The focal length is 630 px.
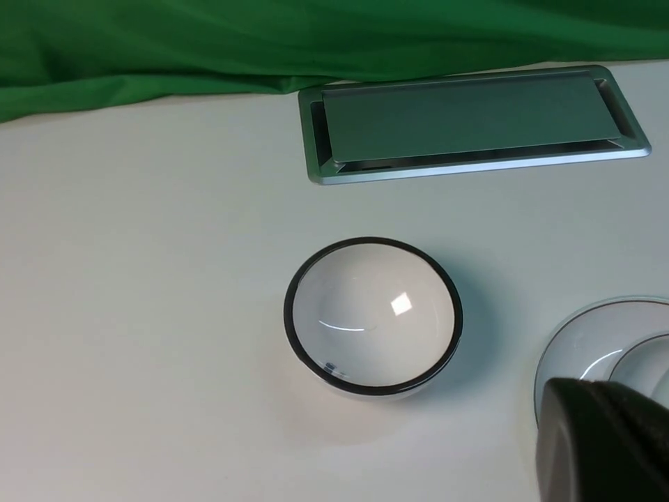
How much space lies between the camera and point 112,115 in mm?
575

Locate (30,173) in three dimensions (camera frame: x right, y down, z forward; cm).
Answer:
(-25.3, -6.4, 53.6)

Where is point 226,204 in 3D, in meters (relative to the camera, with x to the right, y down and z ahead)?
(-0.088, -0.038, 0.517)

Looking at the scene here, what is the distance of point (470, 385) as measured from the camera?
42.4 centimetres

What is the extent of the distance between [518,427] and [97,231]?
1.133 ft

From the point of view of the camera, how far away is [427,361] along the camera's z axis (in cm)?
39.9

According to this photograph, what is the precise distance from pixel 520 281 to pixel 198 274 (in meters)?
0.243

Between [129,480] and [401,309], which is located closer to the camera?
[129,480]

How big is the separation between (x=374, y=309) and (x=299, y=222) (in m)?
0.110

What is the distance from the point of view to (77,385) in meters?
0.428

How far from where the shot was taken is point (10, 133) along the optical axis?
0.563 meters

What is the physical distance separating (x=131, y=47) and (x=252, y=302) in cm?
26.0

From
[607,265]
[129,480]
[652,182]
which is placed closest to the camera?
[129,480]

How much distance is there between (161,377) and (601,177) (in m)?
0.388

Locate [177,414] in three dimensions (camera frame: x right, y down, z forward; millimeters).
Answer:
(-103, 107, 415)

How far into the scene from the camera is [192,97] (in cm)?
58.8

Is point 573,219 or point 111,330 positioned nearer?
point 111,330

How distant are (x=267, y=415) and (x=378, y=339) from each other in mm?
89

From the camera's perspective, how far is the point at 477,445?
1.317ft

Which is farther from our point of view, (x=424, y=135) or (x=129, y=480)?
(x=424, y=135)

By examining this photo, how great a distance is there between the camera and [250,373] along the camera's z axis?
16.99 inches

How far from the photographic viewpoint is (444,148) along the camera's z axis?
0.548 meters

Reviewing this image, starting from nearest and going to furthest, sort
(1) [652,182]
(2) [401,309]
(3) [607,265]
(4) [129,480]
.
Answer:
(4) [129,480]
(2) [401,309]
(3) [607,265]
(1) [652,182]
